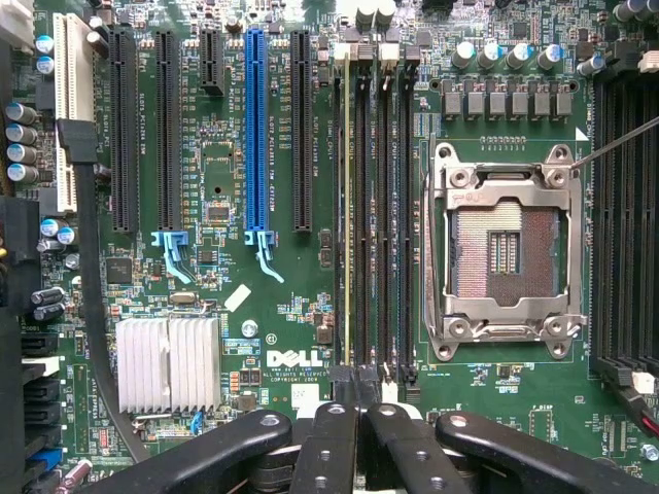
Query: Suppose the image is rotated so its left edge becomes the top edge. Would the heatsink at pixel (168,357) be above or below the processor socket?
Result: above
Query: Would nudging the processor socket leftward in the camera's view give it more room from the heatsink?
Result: no
